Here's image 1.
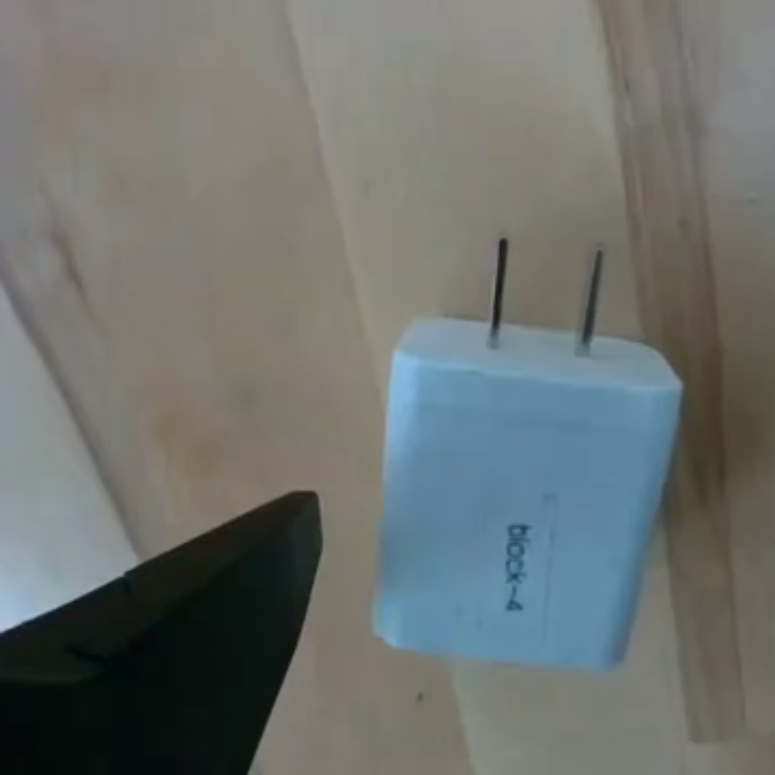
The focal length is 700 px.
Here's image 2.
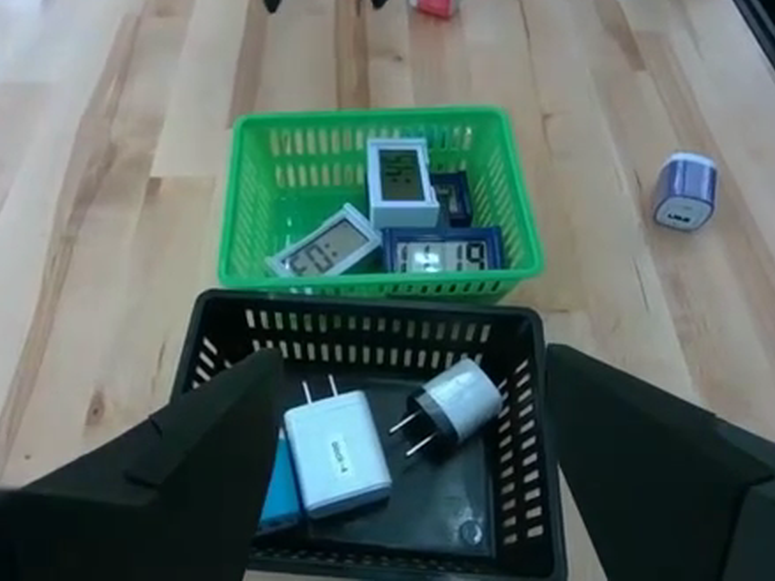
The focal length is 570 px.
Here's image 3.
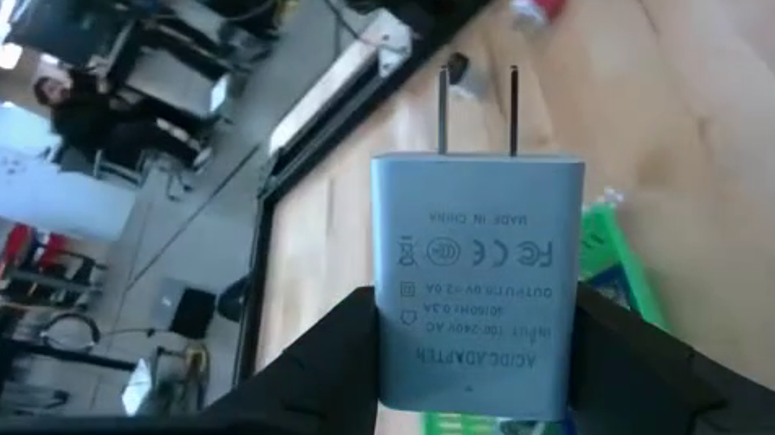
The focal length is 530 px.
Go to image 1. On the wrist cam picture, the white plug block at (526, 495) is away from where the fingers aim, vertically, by 12 millimetres up.
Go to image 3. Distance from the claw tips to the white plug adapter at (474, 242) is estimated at 24 millimetres.
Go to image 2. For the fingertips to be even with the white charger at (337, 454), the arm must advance 105 millimetres.
